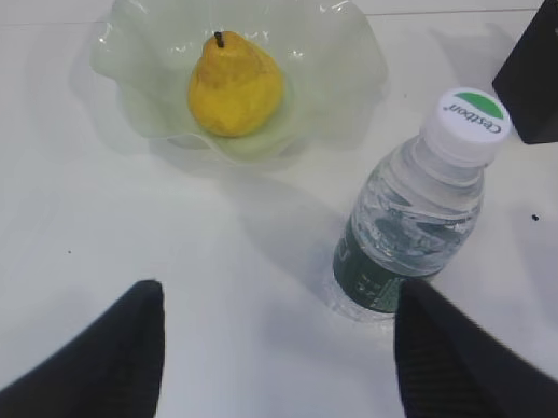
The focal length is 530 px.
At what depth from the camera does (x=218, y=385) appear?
32.3cm

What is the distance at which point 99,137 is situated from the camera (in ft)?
1.33

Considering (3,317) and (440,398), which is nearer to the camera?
(440,398)

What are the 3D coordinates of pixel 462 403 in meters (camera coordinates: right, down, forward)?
(0.029, 0.030, 0.086)

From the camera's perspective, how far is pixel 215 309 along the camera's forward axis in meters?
0.35

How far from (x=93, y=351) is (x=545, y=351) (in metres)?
0.35

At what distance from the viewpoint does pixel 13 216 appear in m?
0.36

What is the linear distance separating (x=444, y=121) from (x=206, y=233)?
0.20m

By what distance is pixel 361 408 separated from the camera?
32.6 cm

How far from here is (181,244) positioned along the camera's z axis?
367 mm

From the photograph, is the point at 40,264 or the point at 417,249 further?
the point at 40,264

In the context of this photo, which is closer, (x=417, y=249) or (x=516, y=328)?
(x=417, y=249)

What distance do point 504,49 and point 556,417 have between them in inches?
20.03

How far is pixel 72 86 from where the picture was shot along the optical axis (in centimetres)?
42.7

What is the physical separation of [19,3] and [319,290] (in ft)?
1.22

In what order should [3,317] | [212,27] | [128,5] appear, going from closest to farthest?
[3,317] → [128,5] → [212,27]

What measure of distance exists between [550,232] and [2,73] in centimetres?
44.9

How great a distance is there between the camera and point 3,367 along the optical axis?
315 millimetres

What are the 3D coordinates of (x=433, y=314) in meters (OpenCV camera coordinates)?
(0.029, 0.019, 0.101)

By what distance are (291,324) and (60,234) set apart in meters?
0.17

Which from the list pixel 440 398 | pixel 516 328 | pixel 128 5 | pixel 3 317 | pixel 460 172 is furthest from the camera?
pixel 128 5

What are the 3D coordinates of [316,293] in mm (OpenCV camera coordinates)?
(25, 56, 359)

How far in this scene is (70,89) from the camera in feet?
1.40
